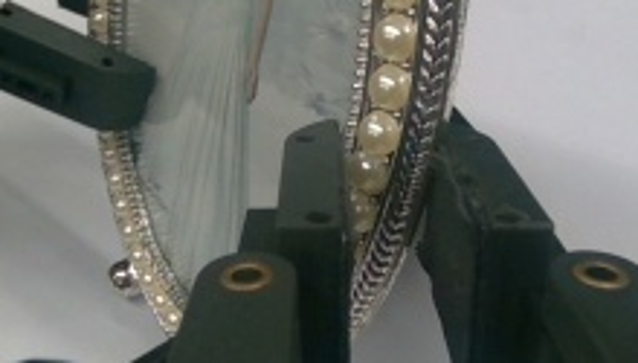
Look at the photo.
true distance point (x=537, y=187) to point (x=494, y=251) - 15.4 centimetres
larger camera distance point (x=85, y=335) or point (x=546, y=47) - point (x=546, y=47)
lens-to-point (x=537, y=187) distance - 21.9 centimetres
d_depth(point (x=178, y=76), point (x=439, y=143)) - 7.3 centimetres
